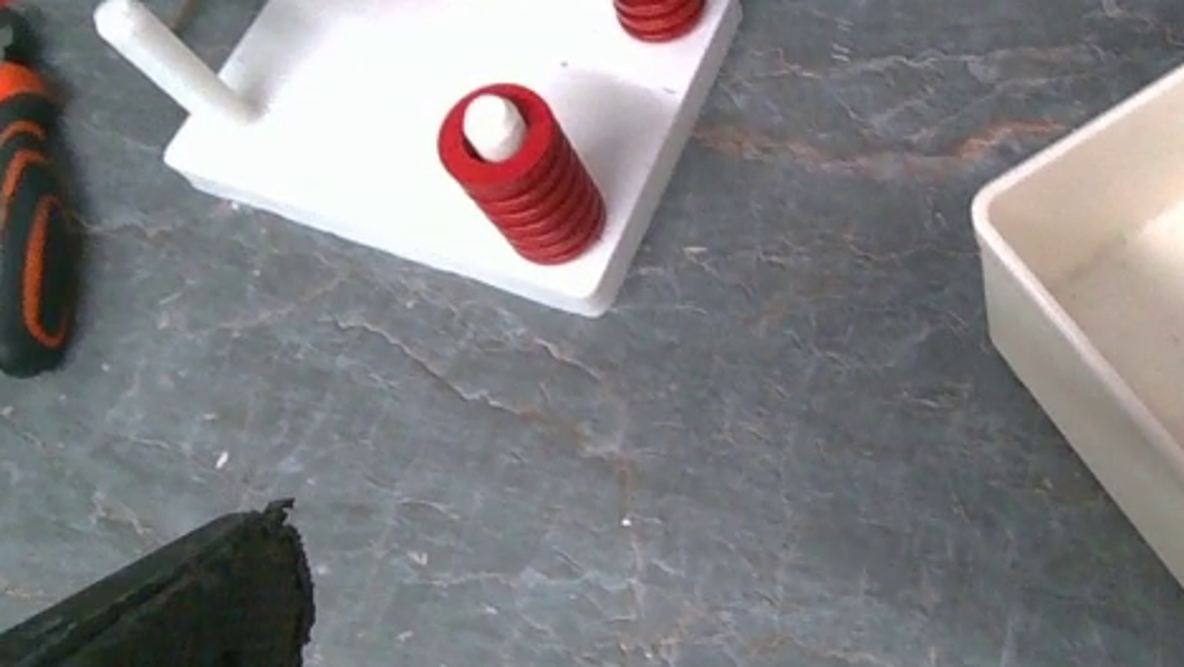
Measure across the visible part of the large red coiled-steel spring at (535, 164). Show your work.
True span ≈ 2.8 cm
Endpoints: (483, 210), (567, 137)
Span in the image = sqrt((567 - 483)^2 + (210 - 137)^2) = 111 px
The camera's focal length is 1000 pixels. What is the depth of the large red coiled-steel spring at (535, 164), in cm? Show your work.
Depth = focal length * true span / span in the image = 1000 * 2.8 / 111 = 25.2 cm
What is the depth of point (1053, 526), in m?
0.26
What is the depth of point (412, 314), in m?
0.30
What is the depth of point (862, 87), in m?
0.32
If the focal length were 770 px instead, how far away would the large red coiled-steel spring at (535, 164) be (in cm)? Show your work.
Depth = focal length * true span / span in the image = 770 * 2.8 / 111 = 19.4 cm
